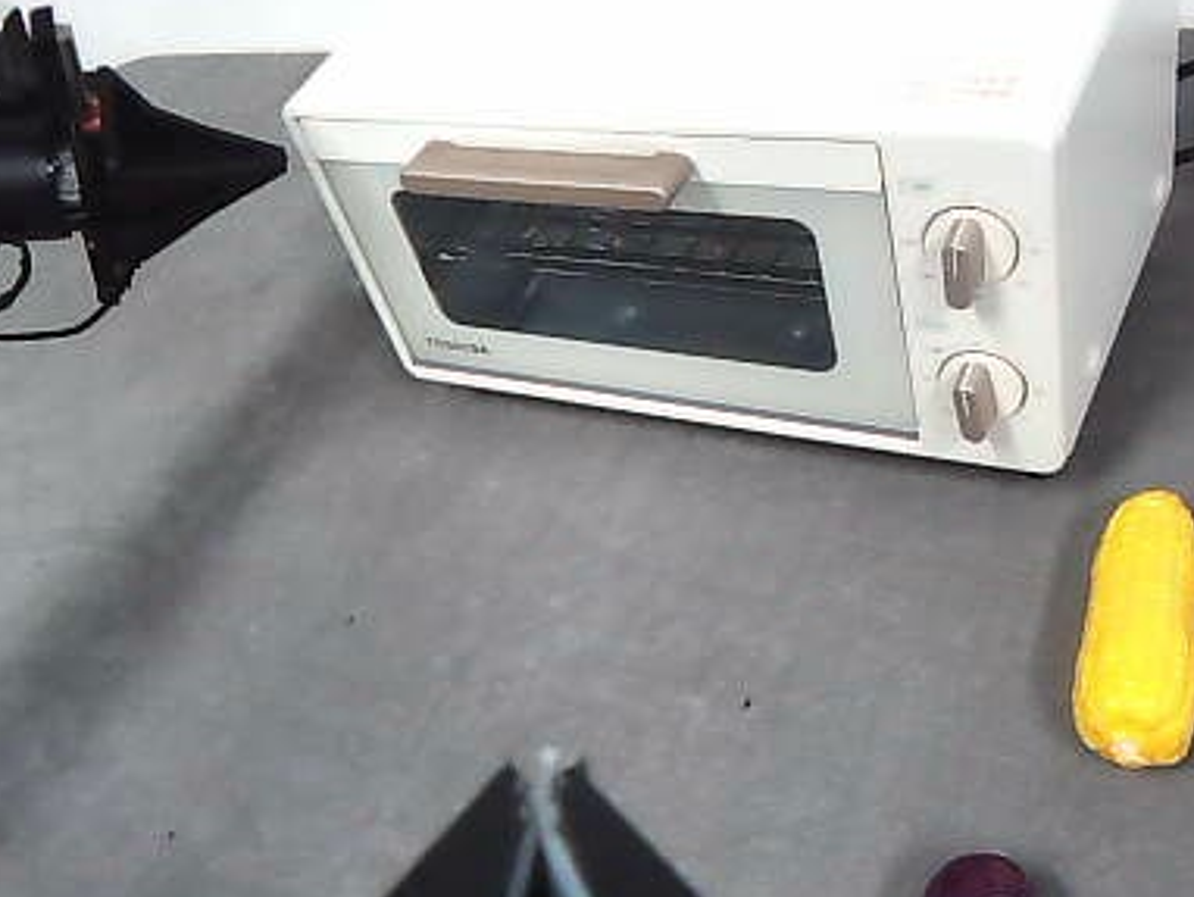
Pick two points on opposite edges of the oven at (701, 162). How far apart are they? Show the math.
Physical size ≈ 41.4 cm
Opposite edges: (301, 162), (1170, 162)
Size in the image = 1170 − 301 = 869 px
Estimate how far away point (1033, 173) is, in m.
0.509
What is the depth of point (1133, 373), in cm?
68.4
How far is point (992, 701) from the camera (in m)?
0.587
